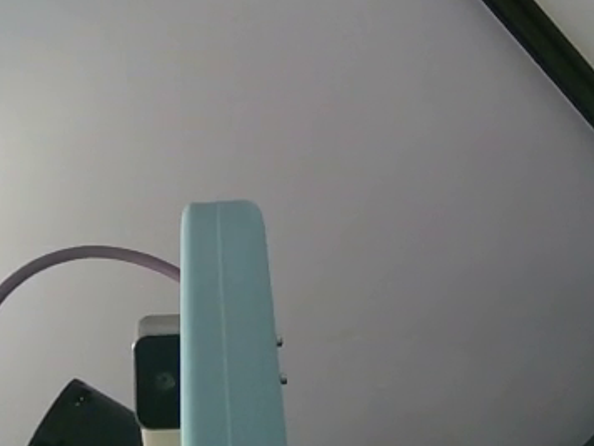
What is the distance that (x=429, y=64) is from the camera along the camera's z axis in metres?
0.782

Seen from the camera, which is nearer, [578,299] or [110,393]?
[110,393]

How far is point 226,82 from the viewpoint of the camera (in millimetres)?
741

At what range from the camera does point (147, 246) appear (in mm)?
731

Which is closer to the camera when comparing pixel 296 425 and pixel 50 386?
pixel 50 386

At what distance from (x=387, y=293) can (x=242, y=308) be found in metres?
0.707

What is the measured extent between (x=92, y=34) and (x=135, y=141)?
0.126 metres

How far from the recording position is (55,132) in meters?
0.709

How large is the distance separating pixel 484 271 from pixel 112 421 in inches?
22.56

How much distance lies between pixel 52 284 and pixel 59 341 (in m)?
0.065

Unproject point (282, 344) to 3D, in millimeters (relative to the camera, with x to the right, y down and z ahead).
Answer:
(-18, 144, 766)

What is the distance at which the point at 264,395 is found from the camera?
8.1 cm

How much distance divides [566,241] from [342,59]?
1.132ft

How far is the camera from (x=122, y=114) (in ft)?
2.368

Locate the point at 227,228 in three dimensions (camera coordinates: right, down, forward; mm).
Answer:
(-11, 1, 101)

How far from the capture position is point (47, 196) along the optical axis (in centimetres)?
70.9

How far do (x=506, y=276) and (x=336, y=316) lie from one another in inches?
8.30

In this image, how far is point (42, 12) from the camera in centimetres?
70.6

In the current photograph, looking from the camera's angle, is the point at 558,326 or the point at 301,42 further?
the point at 558,326

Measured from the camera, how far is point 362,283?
778 mm

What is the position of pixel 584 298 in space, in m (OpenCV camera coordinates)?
(0.346, 0.092, 0.823)
